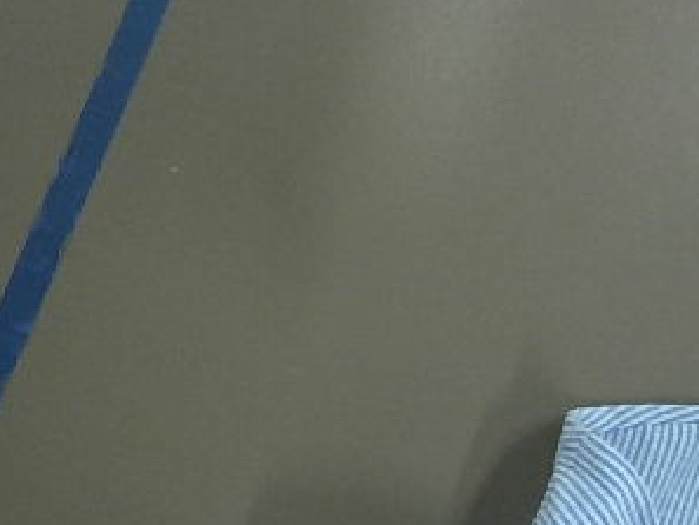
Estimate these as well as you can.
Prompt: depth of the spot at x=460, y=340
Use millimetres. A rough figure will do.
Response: 302 mm

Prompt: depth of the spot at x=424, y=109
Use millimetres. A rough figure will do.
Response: 313 mm

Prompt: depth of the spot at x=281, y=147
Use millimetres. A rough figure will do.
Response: 305 mm

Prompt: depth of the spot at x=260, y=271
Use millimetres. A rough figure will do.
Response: 298 mm

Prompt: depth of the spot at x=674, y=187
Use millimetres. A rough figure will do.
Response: 318 mm

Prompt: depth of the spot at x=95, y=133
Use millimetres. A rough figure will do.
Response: 299 mm

